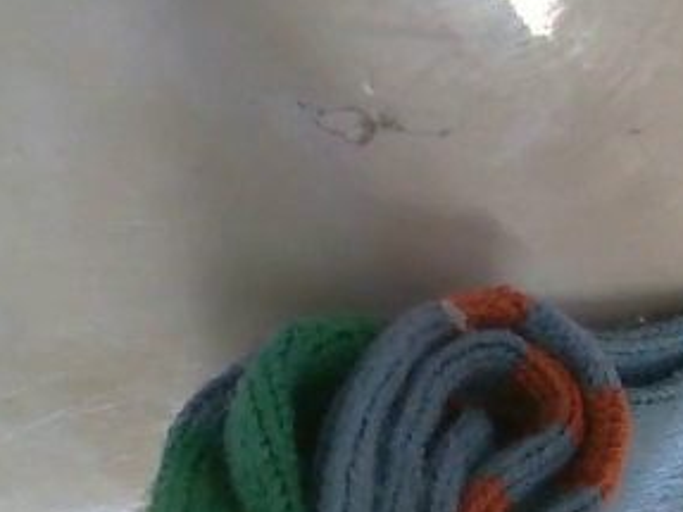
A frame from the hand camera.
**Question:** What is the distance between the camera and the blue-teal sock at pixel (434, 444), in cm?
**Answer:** The blue-teal sock at pixel (434, 444) sits about 8.3 cm away.

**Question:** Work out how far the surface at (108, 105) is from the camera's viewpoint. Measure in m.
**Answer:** Depth: 0.073 m.

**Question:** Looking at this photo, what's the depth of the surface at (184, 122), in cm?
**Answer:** Roughly 7.5 cm.

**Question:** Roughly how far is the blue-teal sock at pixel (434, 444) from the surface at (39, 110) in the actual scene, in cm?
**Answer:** Roughly 4.3 cm.

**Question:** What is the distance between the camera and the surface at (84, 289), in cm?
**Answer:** Roughly 8.4 cm.

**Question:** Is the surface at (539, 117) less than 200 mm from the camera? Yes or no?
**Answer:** Yes.

